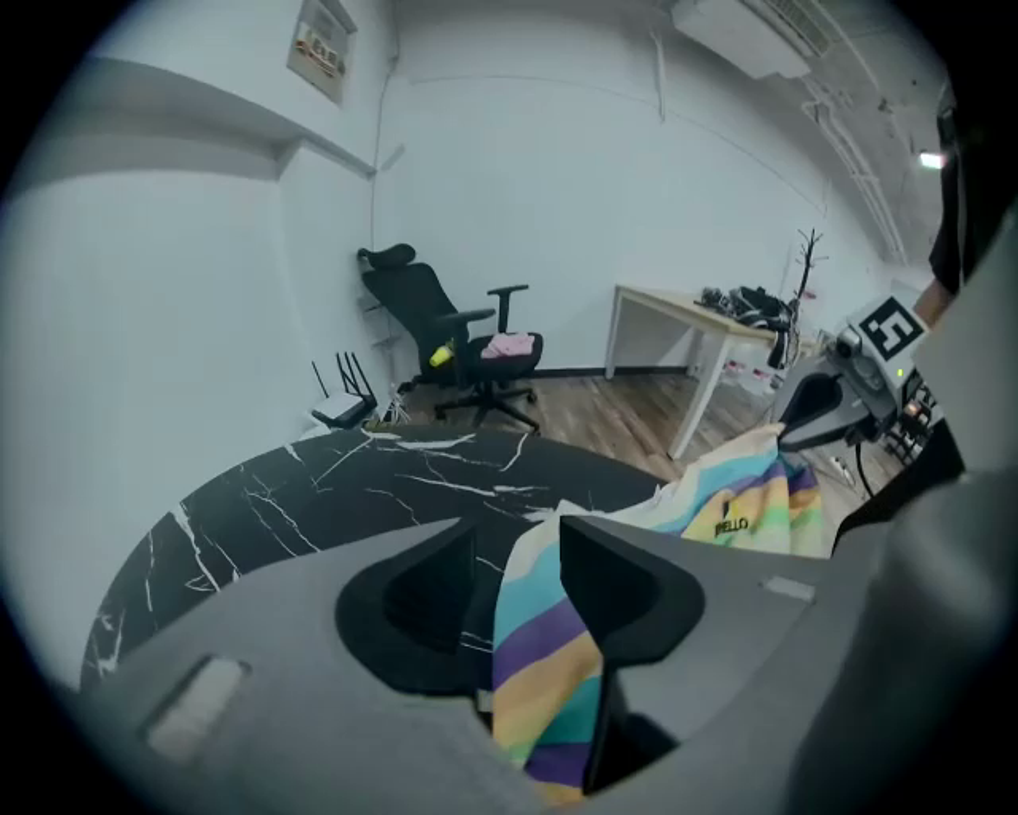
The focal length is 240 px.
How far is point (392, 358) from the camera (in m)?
1.422
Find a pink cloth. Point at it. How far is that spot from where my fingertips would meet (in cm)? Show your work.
Where the fingertips would meet: pixel (530, 510), depth: about 11.0 cm
Pink cloth: pixel (503, 344), depth: about 114.0 cm
Forward = object depth - fingertip depth = 114.0 - 11.0 = 103.0 cm
Right of the fingertips: about -5.8 cm
Down from the fingertips: about -31.9 cm
Distance = sqrt(forward^2 + right^2 + down^2) = sqrt(103.0^2 + (-5.8)^2 + (-31.9)^2) = 108.0 cm
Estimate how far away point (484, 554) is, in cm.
16.6
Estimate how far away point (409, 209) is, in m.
1.138
